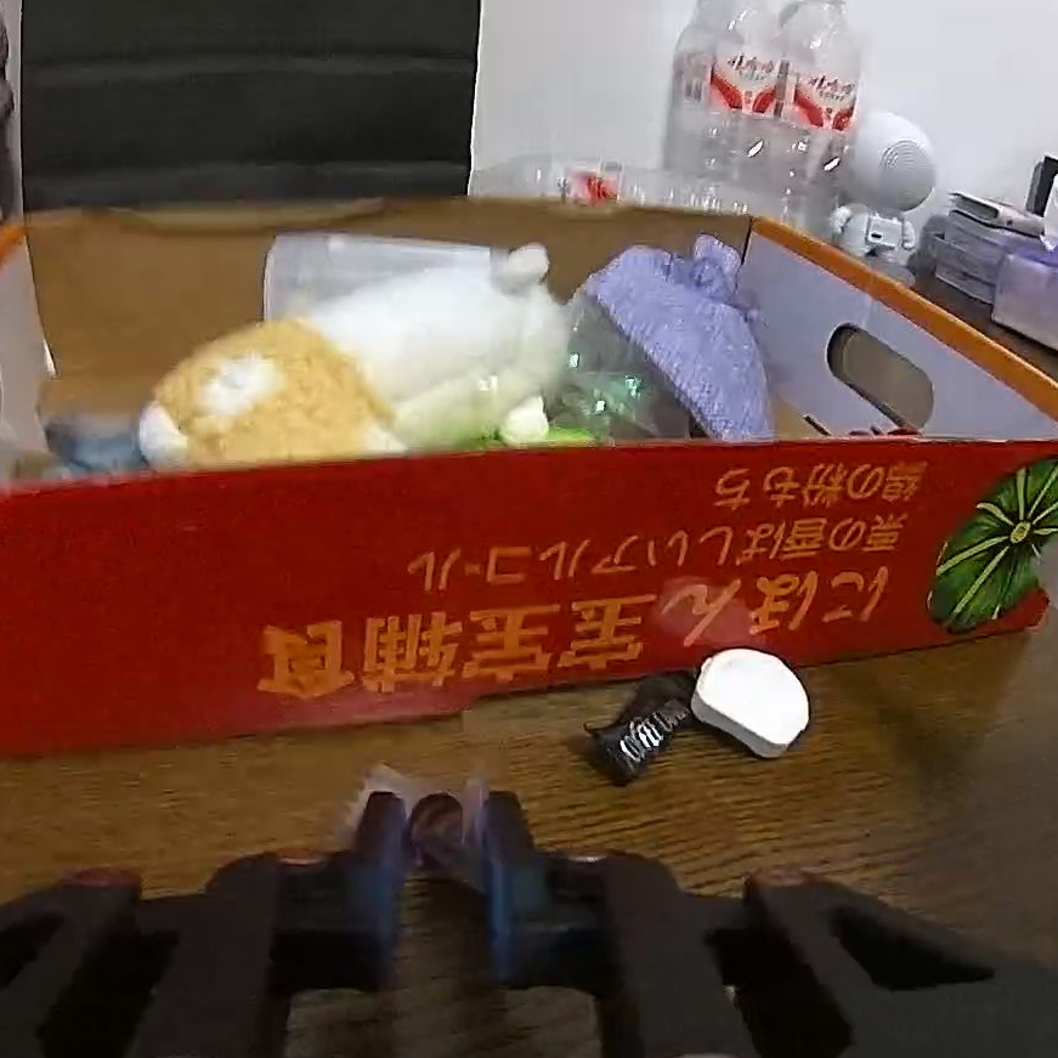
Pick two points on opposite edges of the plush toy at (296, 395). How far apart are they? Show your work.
True size ≈ 12.0 cm
Endpoints: (138, 431), (566, 336)
Size in pixels = sqrt((566 - 138)^2 + (431 - 336)^2) = 438 px
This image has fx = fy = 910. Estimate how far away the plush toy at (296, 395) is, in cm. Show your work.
Distance = focal length * true size / size in pixels = 910 * 12.0 / 438 = 24.9 cm
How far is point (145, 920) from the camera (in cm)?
8.9
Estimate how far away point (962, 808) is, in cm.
18.8
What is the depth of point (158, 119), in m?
0.43
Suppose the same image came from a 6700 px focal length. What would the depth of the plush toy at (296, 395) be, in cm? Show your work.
Distance = focal length * true size / size in pixels = 6700 * 12.0 / 438 = 183.6 cm
